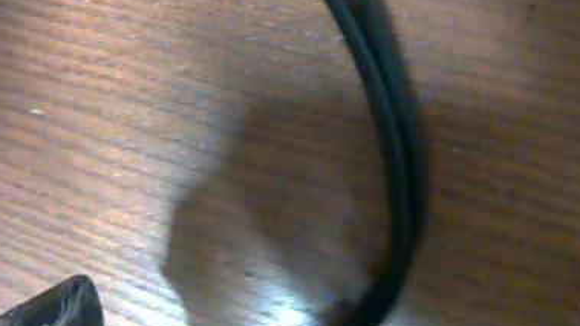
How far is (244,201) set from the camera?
115 millimetres

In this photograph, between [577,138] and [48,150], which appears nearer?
[577,138]

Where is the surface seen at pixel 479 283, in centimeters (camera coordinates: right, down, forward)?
(4.0, 2.5, 10.2)

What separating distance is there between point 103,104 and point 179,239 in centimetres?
3.7

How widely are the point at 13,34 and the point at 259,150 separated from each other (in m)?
0.071

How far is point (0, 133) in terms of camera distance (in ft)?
0.433

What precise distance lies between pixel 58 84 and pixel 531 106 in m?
0.110

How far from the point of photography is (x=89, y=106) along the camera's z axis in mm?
125

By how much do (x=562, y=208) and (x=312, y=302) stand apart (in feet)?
0.186

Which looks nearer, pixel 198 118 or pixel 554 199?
pixel 554 199

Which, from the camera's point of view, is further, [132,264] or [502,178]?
[132,264]

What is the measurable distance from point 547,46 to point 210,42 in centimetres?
7.3

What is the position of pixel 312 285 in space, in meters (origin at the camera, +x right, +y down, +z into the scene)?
(0.005, 0.027, 0.112)

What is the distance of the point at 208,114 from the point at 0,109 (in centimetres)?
5.6

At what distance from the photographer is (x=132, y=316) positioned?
12.5 cm

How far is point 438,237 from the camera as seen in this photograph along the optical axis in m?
0.104

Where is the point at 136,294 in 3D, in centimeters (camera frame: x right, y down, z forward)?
(-3.6, 3.1, 12.4)

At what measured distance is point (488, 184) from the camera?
0.329ft

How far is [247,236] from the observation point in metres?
0.115

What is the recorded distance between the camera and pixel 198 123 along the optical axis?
117mm

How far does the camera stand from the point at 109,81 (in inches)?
4.83
